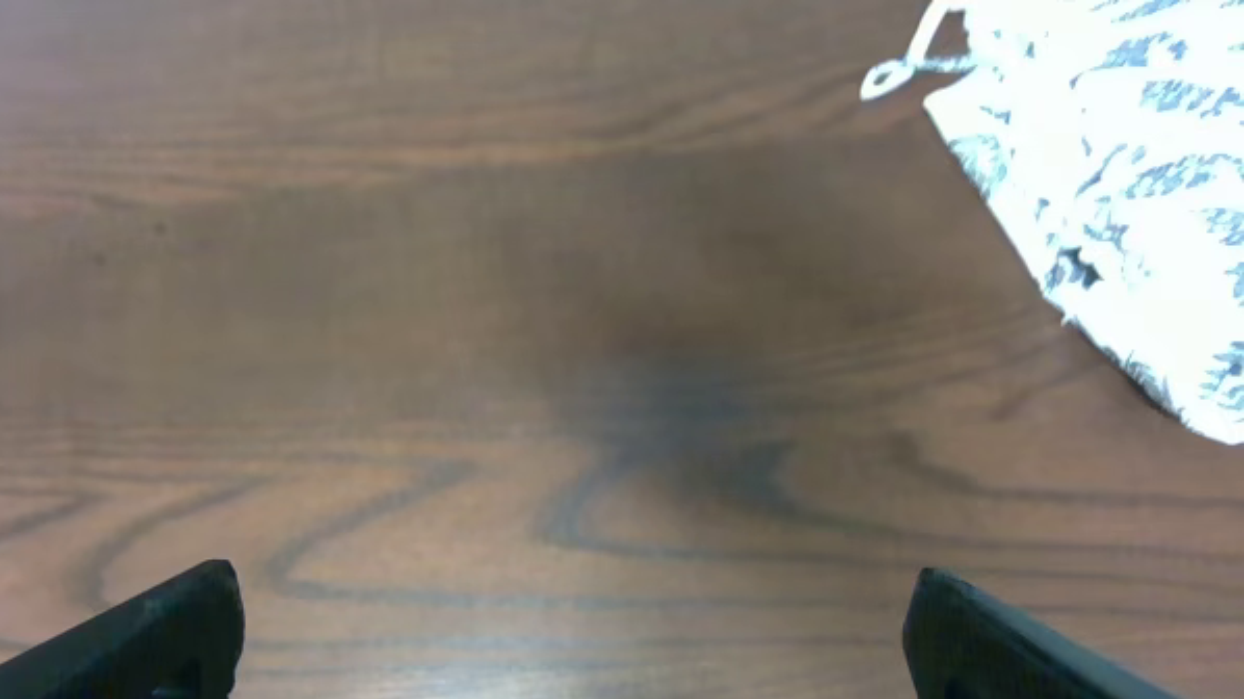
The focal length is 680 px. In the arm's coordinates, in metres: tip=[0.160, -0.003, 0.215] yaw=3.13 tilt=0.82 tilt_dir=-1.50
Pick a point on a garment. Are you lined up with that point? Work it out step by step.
Garment: at (1089, 121)
Spot straight below the gripper: (619, 641)
Offset right in the picture ~ 0.251 m
Offset up in the picture ~ 0.252 m
Picture right, in the arm's axes = (cos(yaw), sin(yaw)) = (cos(3.13), sin(3.13)) = (-1.000, 0.012)
Picture up, in the arm's axes = (-sin(yaw), cos(yaw)) = (-0.012, -1.000)
Move = offset right * picture right + offset up * picture up = 0.251 * (-1.000, 0.012) + 0.252 * (-0.012, -1.000) = (-0.254, -0.249) m
Target = tip + move = (0.160, -0.003) + (-0.254, -0.249) = (-0.094, -0.252) m
Distance to move = sqrt((-0.254)**2 + (-0.249)**2) = 0.356 m
Lined up (within 0.02 m)? 0.356 >= 0.02, so no
